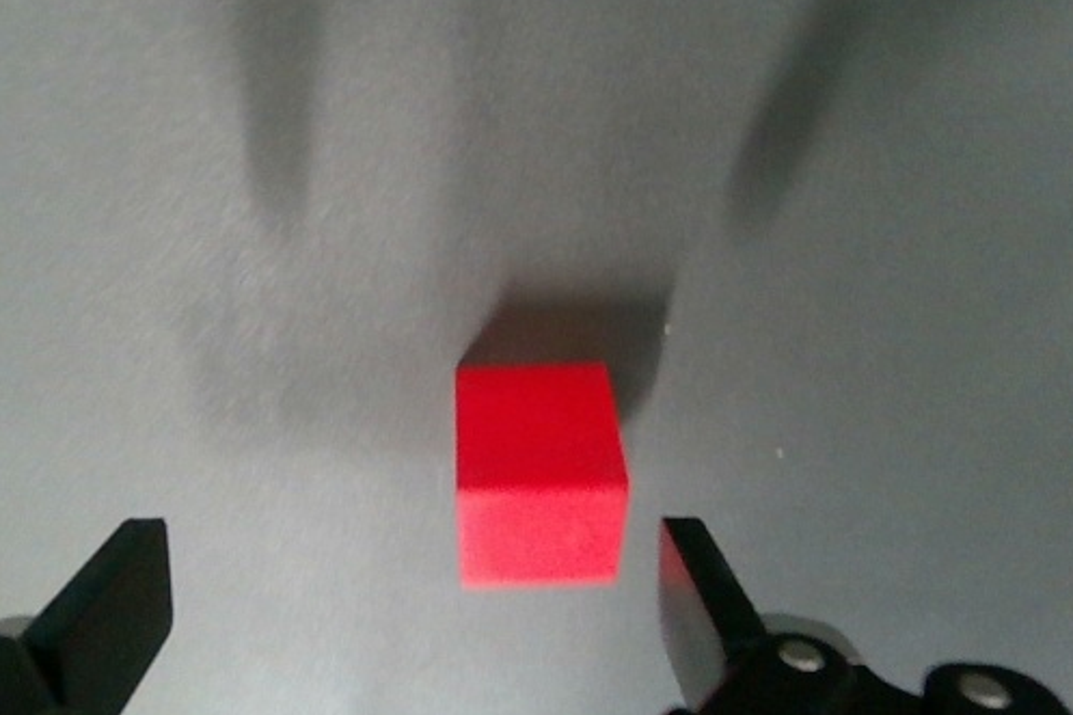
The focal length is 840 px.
(1) Is the width of the red cube above 3 inches? (Y/N)
Solution: N
(2) From end to end, how long is the red cube (inches)?
Solution: Probably 1.9 inches.
(3) how far away is the red cube from the camera in this shot
(Unit: inches)
Solution: About 6.7 inches.
